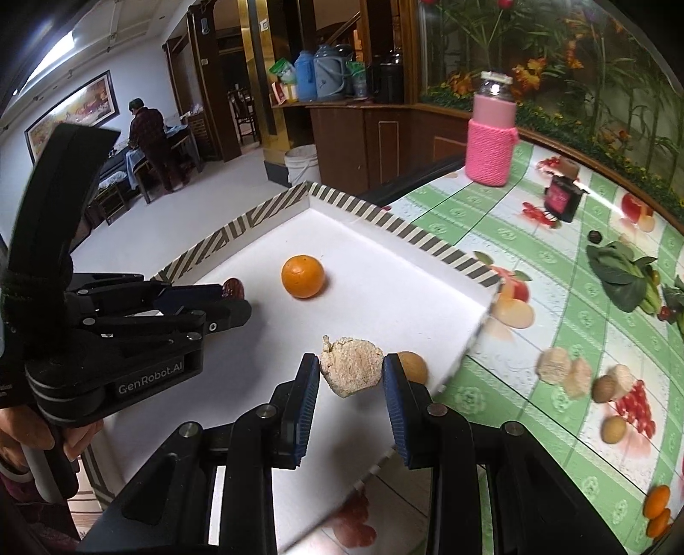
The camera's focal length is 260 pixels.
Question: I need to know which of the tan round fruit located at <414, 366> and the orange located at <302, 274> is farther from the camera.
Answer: the orange

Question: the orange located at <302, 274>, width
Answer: about 3.4 cm

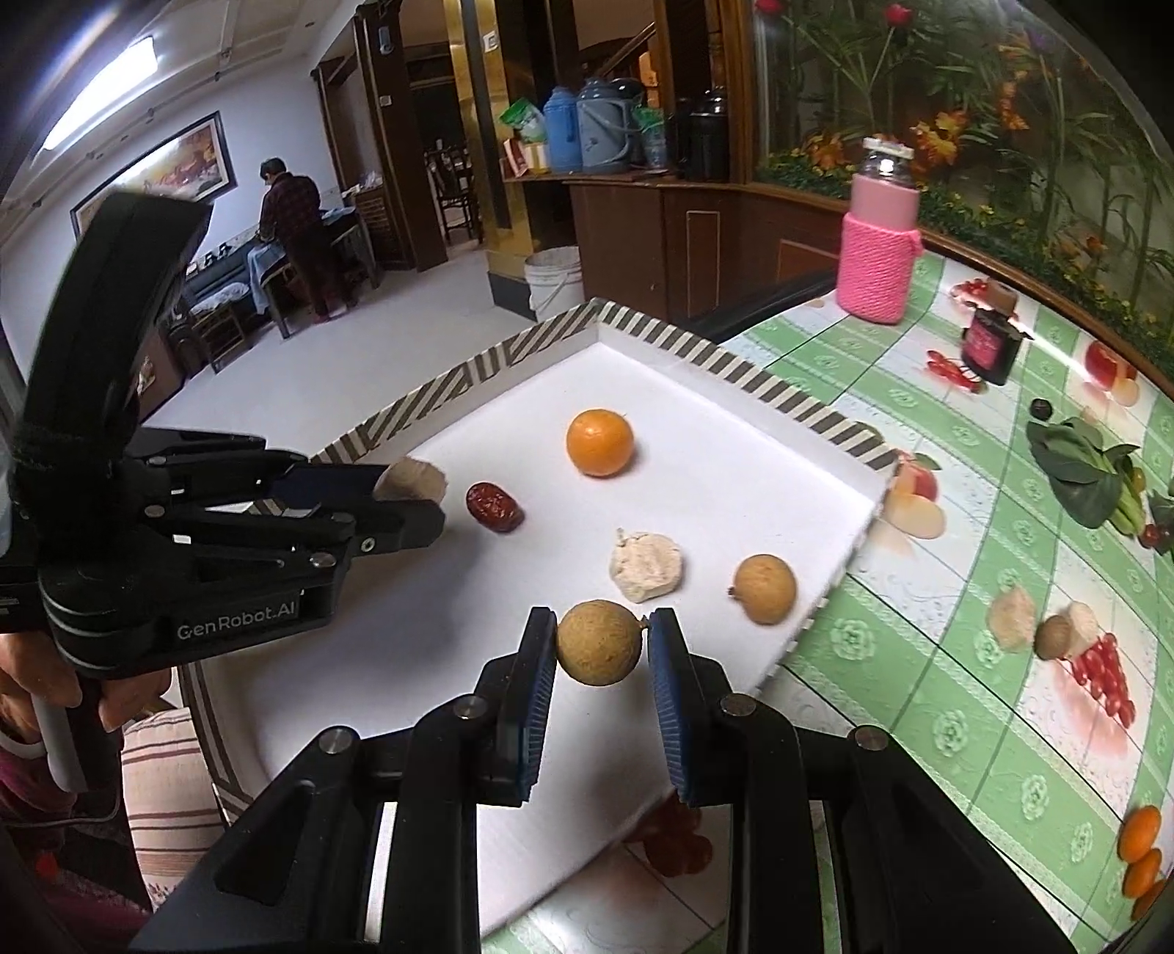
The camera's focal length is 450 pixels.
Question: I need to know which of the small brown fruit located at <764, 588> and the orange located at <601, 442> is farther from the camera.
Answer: the orange

